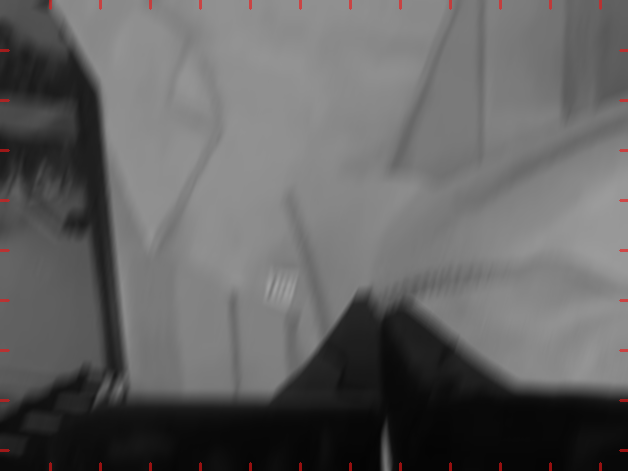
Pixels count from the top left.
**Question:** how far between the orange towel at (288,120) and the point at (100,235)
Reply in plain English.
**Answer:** About 17.9 centimeters apart.

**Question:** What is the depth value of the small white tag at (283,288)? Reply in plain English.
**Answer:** The camera is 30.2 centimeters from the small white tag at (283,288).

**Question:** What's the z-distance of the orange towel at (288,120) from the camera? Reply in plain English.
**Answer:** Somewhere near 28.3 centimeters.

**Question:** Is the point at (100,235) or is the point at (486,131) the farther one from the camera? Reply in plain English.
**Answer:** The point at (100,235) is more distant.

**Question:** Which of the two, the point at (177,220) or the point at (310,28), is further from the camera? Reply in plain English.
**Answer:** The point at (177,220).

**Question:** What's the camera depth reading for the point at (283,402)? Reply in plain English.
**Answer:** It's roughly 3.5 centimeters from the lens.

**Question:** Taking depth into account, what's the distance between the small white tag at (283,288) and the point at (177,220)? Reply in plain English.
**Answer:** Somewhere around 9.2 centimeters.

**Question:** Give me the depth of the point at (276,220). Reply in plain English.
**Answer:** Roughly 29.5 centimeters from the viewpoint.

